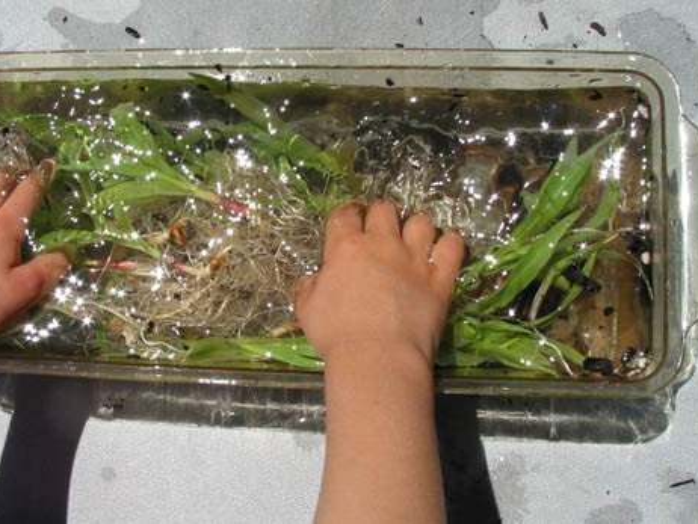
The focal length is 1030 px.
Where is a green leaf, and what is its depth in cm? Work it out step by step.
Position in the image: (272, 126)
Endpoints: (192, 74), (337, 174)
Size in the image = √((337 - 192)² + (174 - 74)²) = 176 px
True size ≈ 8.0 cm
Depth = focal length · true size / size in the image = 1030 · 8.0 / 176 = 46.8 cm
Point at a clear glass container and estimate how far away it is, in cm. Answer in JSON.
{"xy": [315, 67], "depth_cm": 47.0}
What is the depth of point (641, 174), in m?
0.46
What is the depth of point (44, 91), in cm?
48.5
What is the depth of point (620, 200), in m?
0.46
